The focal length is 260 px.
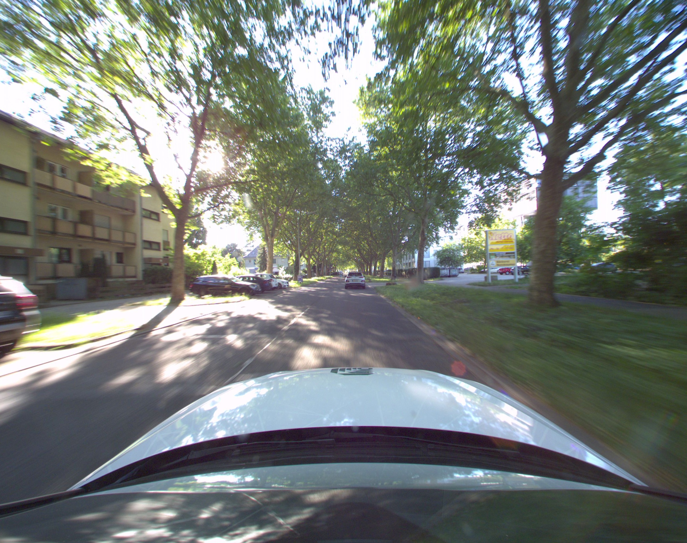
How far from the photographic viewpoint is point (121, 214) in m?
21.5

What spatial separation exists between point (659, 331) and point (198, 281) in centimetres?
3166

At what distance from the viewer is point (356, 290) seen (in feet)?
69.1

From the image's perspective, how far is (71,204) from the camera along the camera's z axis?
17.9 m

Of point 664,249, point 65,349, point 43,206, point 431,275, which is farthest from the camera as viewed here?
point 431,275

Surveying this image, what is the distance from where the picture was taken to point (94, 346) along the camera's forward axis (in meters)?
5.66

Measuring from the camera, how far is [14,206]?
45.2 feet

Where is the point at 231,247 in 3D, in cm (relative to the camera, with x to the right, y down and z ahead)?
(-3378, -638, 7431)

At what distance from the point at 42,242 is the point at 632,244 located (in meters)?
34.0

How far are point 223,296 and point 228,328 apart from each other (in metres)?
9.44

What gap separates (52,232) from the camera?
15.9 m

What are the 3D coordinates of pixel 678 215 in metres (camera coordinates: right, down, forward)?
(12.29, -2.01, 9.56)

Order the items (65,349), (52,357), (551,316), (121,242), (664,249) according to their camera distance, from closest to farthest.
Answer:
(52,357), (65,349), (551,316), (664,249), (121,242)

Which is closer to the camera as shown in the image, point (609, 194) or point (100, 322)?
point (100, 322)

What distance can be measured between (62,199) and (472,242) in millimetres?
59355

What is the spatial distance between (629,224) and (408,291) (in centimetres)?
1138

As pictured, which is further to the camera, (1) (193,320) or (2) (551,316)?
(1) (193,320)

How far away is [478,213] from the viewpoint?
23561 mm

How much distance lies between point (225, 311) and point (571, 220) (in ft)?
86.5

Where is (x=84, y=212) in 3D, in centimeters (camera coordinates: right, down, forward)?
(-1906, -412, 1859)

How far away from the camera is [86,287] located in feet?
47.8

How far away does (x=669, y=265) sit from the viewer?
369 inches
